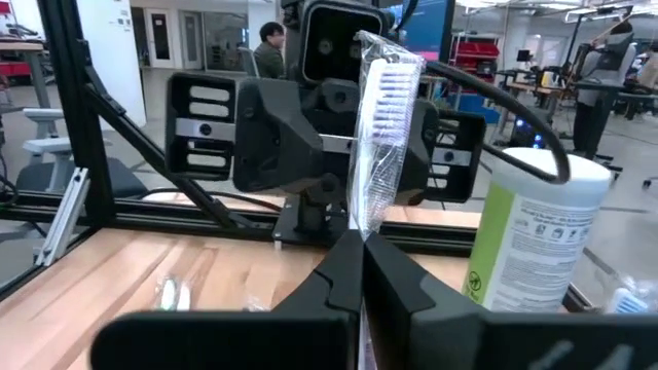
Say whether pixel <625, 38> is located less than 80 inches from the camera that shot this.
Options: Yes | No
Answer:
No
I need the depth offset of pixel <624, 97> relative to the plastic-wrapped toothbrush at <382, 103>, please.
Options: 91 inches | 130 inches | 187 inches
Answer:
130 inches
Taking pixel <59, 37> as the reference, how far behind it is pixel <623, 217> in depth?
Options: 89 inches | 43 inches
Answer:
89 inches
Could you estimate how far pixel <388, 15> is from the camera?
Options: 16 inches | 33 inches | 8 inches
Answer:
8 inches
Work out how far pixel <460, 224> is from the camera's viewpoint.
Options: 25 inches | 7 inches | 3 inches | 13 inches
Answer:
25 inches
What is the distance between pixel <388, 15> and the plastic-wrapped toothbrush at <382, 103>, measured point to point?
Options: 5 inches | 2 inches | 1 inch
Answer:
5 inches
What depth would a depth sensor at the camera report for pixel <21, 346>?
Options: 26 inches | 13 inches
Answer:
13 inches
